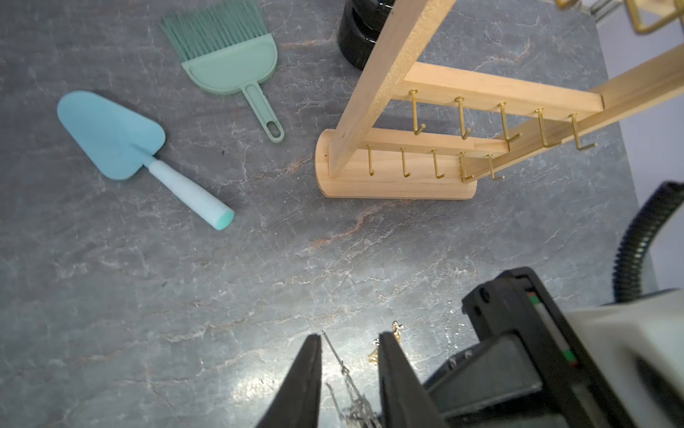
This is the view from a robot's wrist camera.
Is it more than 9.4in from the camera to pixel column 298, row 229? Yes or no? yes
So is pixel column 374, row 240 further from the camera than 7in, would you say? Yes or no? yes
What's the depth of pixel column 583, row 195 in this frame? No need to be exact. Pixel column 583, row 195 is at a depth of 18in.
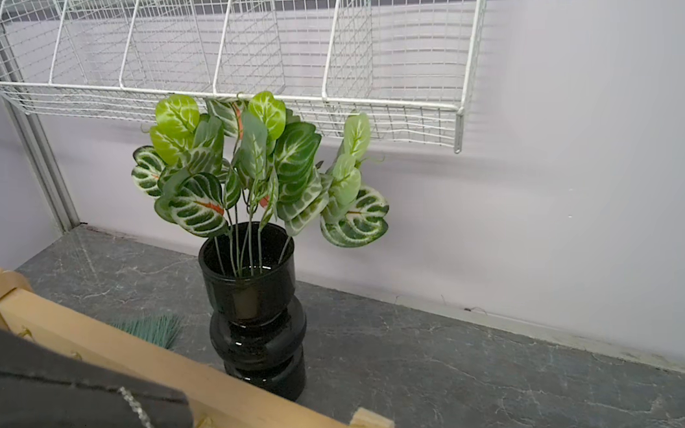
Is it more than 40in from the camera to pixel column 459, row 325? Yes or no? no
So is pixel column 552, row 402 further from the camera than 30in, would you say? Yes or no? no
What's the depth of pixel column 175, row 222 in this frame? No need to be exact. Pixel column 175, row 222 is at a depth of 14in.
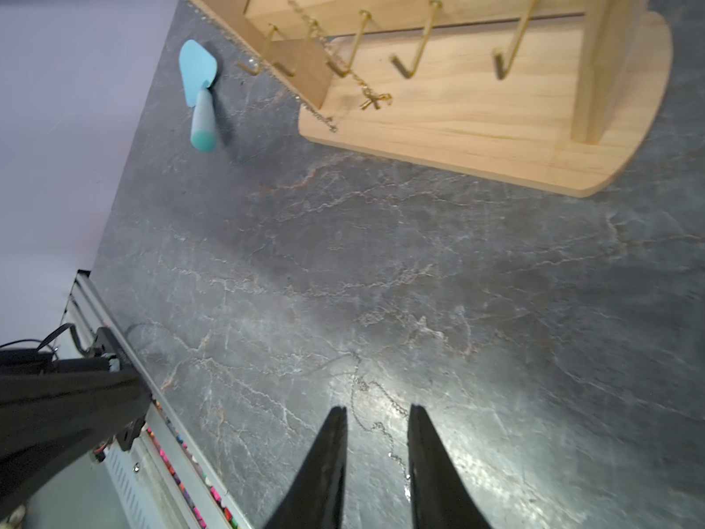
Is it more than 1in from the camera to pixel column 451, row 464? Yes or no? yes
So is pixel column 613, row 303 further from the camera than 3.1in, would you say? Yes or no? yes
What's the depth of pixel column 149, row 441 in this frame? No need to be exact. Pixel column 149, row 441 is at a depth of 14in.
